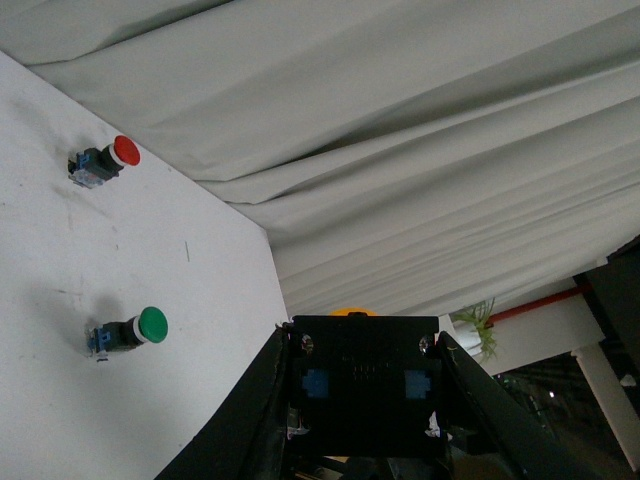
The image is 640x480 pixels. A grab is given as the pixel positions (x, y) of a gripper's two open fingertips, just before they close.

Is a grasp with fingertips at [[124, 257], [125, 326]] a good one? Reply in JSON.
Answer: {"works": false, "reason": "finger_hits_object"}

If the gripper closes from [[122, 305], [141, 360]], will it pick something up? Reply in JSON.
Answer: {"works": true}

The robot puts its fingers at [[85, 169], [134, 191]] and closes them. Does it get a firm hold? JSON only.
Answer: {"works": false, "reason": "slips"}

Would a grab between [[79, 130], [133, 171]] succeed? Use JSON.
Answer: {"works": true}

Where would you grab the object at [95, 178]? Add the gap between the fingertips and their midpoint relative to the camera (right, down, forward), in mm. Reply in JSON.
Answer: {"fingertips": [[94, 136], [123, 181]], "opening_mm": 58, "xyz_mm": [-249, -100, 466]}

